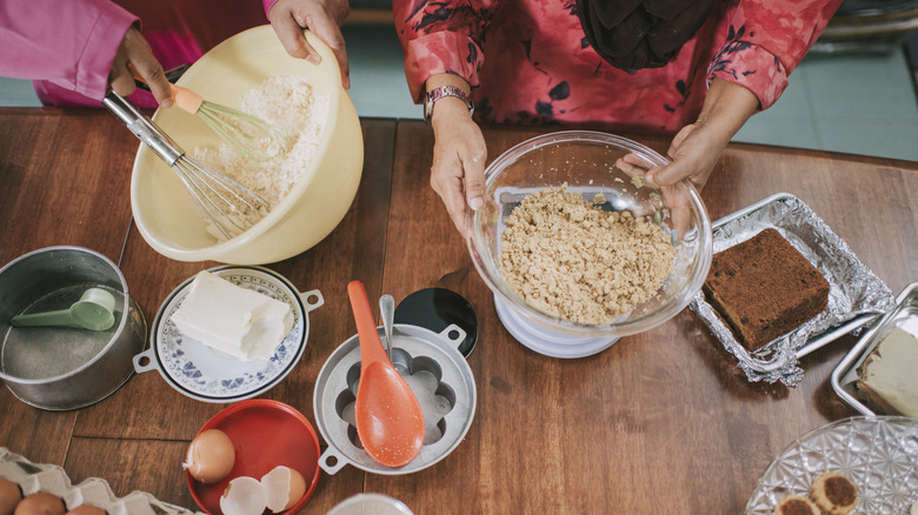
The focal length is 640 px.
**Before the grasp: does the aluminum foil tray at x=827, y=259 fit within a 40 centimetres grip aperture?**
Yep

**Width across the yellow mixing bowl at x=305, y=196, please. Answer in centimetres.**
28.4 centimetres

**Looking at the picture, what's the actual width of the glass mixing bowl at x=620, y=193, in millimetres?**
263 millimetres

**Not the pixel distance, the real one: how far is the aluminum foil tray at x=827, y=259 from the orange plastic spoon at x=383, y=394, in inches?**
21.7 inches

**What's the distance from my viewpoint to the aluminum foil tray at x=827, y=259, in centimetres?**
77.0 centimetres

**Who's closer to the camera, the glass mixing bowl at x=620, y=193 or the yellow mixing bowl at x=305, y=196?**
The yellow mixing bowl

